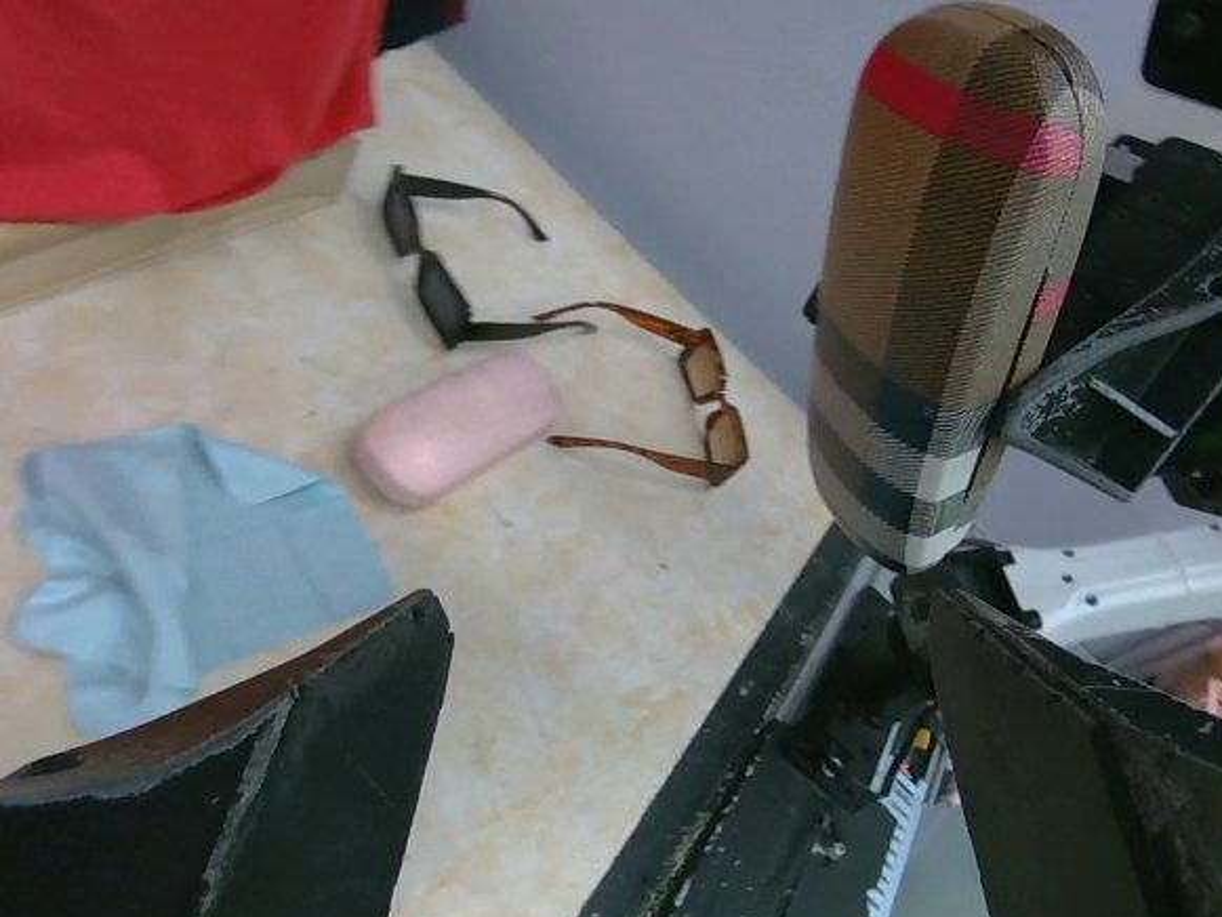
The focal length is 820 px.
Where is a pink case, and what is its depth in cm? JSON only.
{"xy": [446, 432], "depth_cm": 49.2}
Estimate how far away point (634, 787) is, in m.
0.475
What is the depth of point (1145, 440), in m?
0.241
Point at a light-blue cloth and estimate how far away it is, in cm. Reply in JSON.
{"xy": [198, 552], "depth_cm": 40.8}
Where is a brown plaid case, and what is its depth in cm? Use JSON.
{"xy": [974, 137], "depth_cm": 16.3}
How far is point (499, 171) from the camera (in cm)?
73.9
